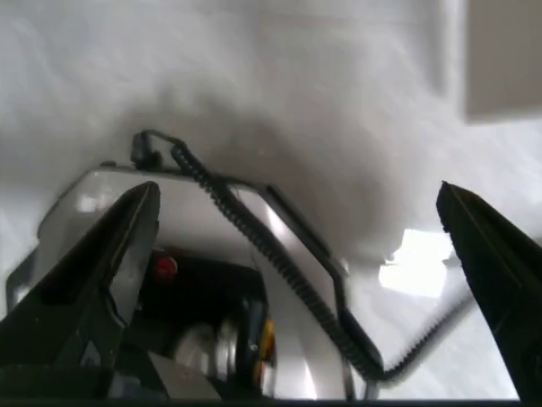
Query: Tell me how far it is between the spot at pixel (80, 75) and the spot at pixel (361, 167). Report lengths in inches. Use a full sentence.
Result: In the real scene, the spot at pixel (80, 75) and the spot at pixel (361, 167) are separated by 21.4 inches, point to point.
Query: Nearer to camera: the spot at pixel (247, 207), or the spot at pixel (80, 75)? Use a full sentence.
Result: Depth-wise, of the spot at pixel (247, 207) and the spot at pixel (80, 75), the nearer is the spot at pixel (247, 207).
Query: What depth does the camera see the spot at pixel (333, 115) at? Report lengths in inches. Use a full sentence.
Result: The z-distance from the camera to the spot at pixel (333, 115) is 24.4 inches.
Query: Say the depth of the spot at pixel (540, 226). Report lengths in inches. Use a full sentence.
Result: The z-distance from the camera to the spot at pixel (540, 226) is 23.8 inches.
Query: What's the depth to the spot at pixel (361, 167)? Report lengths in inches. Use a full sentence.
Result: In camera coordinates, the spot at pixel (361, 167) has a depth of 25.0 inches.
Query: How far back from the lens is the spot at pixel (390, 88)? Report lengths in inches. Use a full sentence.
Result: Measured from the camera, the spot at pixel (390, 88) is 23.5 inches away.
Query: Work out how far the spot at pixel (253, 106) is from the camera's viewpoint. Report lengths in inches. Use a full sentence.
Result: Along the camera's viewing axis, the spot at pixel (253, 106) is 25.1 inches out.
